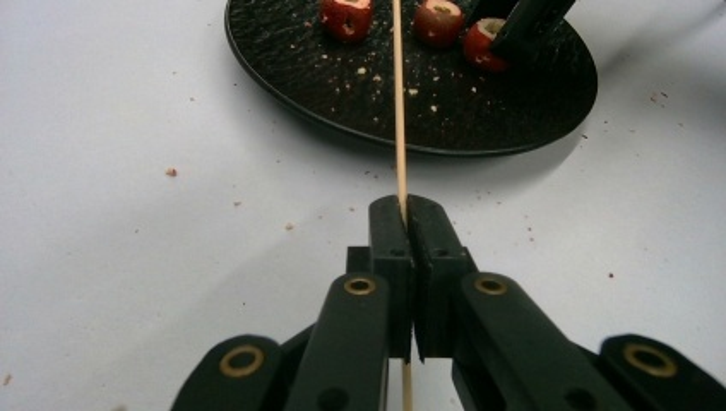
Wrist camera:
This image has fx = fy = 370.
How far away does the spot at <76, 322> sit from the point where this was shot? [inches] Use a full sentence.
The distance from the camera to the spot at <76, 322> is 4.6 inches.
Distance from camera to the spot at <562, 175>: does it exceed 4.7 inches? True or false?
True
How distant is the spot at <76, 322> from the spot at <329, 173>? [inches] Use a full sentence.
The Euclidean distance from the spot at <329, 173> to the spot at <76, 322> measures 4.1 inches.
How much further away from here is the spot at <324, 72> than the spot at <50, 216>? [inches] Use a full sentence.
Behind the spot at <50, 216>, at a greater camera distance, sits the spot at <324, 72>, by 2.0 inches.
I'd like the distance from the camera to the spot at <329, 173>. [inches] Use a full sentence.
The distance from the camera to the spot at <329, 173> comes out to 6.6 inches.
